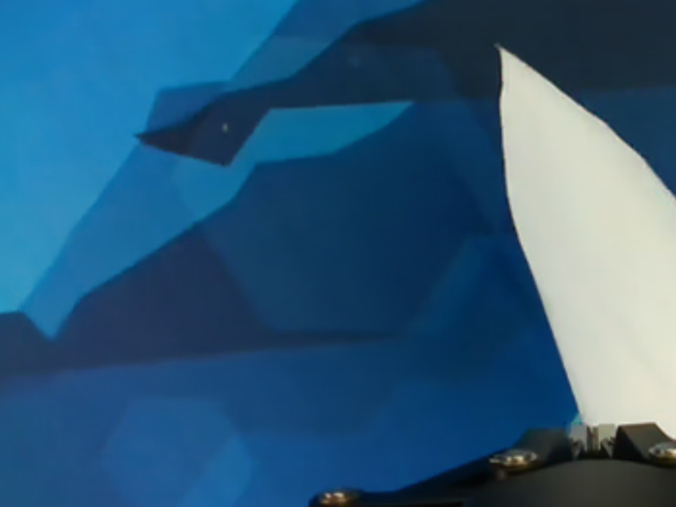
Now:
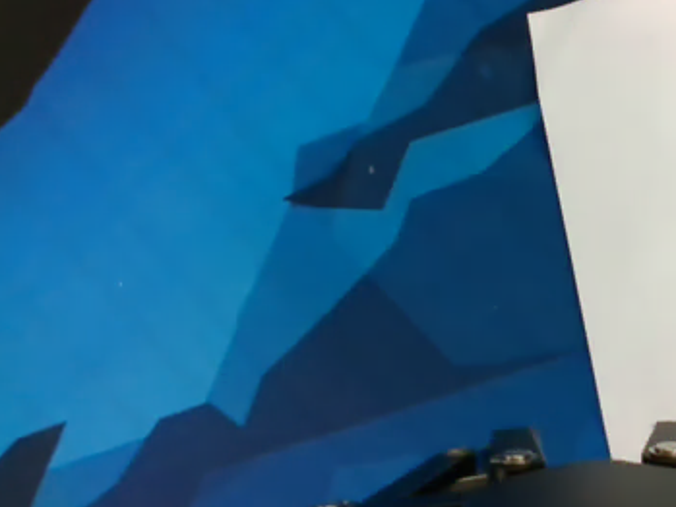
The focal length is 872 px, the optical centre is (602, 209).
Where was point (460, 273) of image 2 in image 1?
[290, 243]
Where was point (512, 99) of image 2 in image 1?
[374, 93]
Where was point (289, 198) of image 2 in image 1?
[139, 136]
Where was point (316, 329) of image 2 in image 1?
[139, 266]
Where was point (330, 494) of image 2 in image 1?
[120, 422]
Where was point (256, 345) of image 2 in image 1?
[77, 268]
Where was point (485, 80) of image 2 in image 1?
[353, 70]
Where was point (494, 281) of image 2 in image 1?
[321, 257]
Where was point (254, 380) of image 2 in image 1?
[69, 300]
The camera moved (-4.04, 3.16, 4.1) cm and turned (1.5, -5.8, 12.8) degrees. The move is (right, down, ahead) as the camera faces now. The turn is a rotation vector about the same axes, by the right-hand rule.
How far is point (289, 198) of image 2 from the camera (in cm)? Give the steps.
In image 1: (139, 136)
Lens distortion: small
Without the rotation = (139, 136) rotated by (-1.5, 5.8, -12.8) degrees = (244, 252)
Shift in y = 252 - 198 = 54 px
Pixels from centre = 252 - 209 = 43 px
Depth = (focal length * move down - pixels from centre * move ahead) / shift = (872 * 3.16 - 43 * 4.1) / 54 = (2755.52 - 176.3) / 54 = 2579.22 / 54 = 47.8 cm
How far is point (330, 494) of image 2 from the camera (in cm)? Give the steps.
In image 1: (120, 422)
Lens distortion: small
Without the rotation = (120, 422) rotated by (-1.5, 5.8, -12.8) degrees = (284, 524)
Shift in x = 284 - 330 = -46 px
Pixels from centre = 284 - 602 = -318 px
Depth = (focal length * move right - pixels from centre * move ahead) / shift = (872 * (-4.04) - (-318) * 4.1) / (-46) = (-3522.88 - (-1303.8)) / (-46) = -2219.08 / (-46) = 48.2 cm
